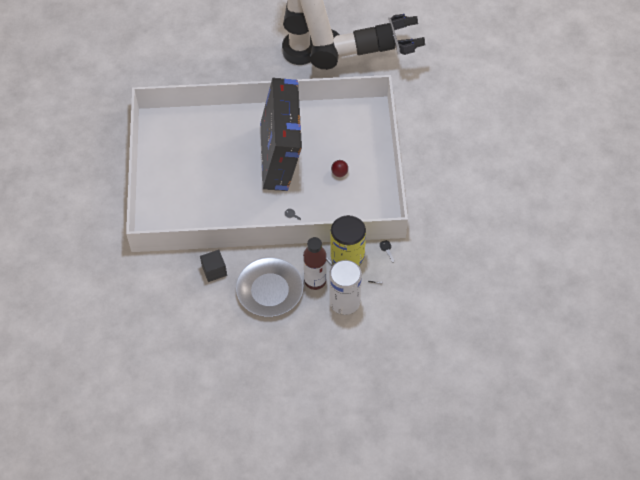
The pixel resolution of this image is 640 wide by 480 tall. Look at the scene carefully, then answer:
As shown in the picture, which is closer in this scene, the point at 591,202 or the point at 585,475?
the point at 585,475

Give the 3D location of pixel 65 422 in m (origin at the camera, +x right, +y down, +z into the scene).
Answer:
(-0.508, 0.364, 2.231)

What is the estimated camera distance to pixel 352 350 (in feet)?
7.58

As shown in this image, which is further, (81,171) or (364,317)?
(81,171)

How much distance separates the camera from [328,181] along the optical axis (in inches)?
99.61

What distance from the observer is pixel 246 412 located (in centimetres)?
224.0

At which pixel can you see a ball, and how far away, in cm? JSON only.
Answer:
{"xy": [339, 168], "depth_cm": 250.5}

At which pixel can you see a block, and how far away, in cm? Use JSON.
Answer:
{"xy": [213, 265], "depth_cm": 236.9}

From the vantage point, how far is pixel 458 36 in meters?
2.76

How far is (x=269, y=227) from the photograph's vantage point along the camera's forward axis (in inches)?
93.92

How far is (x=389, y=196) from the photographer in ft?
8.23

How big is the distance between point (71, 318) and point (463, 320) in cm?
82.4

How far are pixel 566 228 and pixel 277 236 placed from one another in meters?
0.64

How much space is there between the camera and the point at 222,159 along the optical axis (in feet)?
8.41

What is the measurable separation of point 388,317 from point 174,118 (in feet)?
2.35

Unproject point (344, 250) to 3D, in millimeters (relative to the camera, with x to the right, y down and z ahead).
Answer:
(51, 22, 2340)

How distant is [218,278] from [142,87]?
1.674 feet

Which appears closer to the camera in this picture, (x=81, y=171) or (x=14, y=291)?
(x=14, y=291)

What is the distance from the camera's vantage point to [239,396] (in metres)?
2.26
